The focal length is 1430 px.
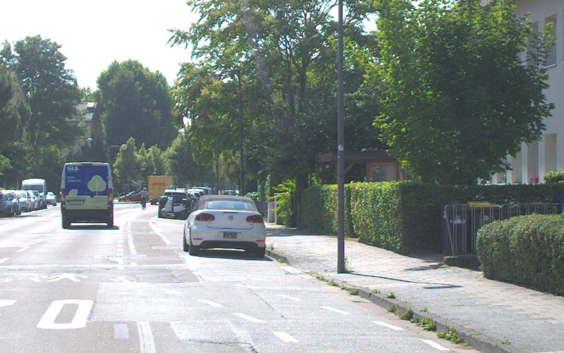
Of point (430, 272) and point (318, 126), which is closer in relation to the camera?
point (430, 272)

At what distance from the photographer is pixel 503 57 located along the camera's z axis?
30.2 meters

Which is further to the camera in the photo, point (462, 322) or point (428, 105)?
point (428, 105)

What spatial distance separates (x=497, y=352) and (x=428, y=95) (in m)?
16.9

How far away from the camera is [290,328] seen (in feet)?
54.0

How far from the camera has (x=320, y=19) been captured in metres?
57.0

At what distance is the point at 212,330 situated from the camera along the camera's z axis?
1610cm

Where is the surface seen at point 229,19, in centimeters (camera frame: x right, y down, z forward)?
(-188, -559, 5167)

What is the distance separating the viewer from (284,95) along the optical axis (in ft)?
177

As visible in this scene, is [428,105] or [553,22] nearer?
[428,105]

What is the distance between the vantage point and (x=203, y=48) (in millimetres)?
54776

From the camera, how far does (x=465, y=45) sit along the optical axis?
30.6 m

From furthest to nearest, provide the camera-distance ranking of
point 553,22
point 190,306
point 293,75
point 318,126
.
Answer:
point 293,75 → point 318,126 → point 553,22 → point 190,306

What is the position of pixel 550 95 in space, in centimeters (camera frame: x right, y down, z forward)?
(575, -173, 3072)

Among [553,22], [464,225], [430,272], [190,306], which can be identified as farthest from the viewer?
[553,22]

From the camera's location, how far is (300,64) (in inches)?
2089

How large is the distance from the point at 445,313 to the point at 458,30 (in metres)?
13.7

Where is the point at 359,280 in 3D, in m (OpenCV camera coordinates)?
(1.38, 1.83, 25.55)

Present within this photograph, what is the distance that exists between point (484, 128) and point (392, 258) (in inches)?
133

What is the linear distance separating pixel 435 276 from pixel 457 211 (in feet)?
12.6

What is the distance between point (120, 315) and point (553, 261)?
5.99m

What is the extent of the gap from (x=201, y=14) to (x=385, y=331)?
1480 inches

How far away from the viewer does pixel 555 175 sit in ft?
123
